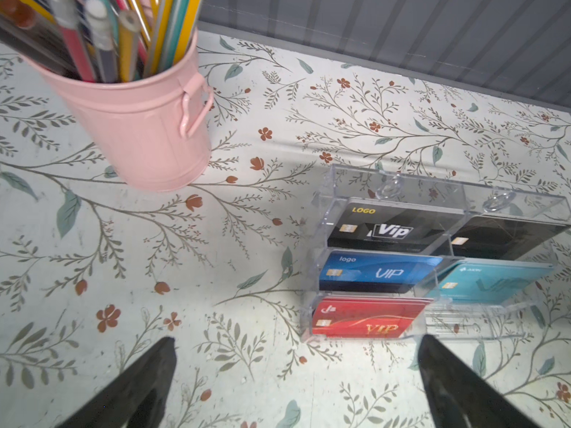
How far apart are the jaw tips and the blue credit card at pixel [405, 269]?
[1] 10.2 inches [2] 4.9 inches
2
aim check on the red credit card at pixel [359, 317], tolerance 2 inches
[1] No [2] Yes
1
Is the pink pencil cup to your left, gripper-wise?
[1] Yes [2] No
1
The pink pencil cup - up or down from the gripper's centerline in the wrist image?
[1] down [2] up
2
Determine the axial distance between the fingertips and the pink pencil cup.
[1] 4.0 inches [2] 7.6 inches
1
